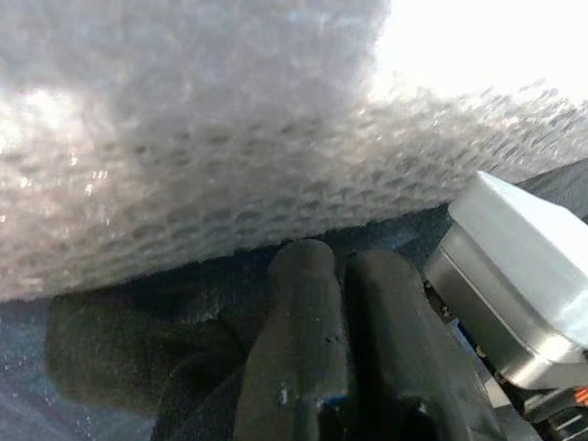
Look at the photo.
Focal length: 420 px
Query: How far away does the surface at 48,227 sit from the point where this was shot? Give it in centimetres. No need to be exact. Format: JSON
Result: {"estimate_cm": 9}
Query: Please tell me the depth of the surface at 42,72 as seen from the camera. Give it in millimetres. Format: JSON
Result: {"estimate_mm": 74}
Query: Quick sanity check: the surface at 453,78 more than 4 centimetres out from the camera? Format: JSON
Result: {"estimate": true}
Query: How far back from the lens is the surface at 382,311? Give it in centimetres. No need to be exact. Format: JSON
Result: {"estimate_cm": 7}
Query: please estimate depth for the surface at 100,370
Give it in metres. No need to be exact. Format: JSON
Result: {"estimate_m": 0.12}
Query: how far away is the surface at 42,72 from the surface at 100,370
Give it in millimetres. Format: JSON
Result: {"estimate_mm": 87}
